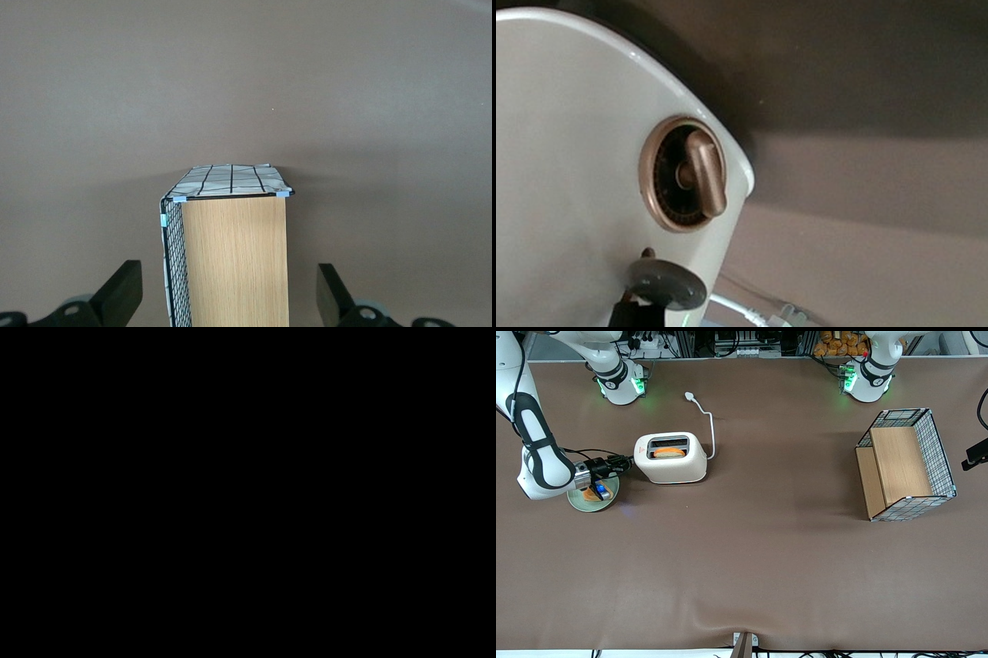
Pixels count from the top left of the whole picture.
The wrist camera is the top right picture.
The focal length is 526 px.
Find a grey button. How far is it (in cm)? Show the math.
Pixel: (669, 283)
Endpoints: (628, 274), (707, 296)
Size in pixels = sqrt((707 - 628)**2 + (296 - 274)**2) = 82 px
Real size ~ 2.3 cm
Depth = focal length * real size / size in pixels = 526 * 2.3 / 82 = 14.8 cm
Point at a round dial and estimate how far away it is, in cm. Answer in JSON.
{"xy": [685, 171], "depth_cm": 17.9}
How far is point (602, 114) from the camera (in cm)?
16.7
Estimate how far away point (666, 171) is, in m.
0.174
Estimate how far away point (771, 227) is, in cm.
31.9
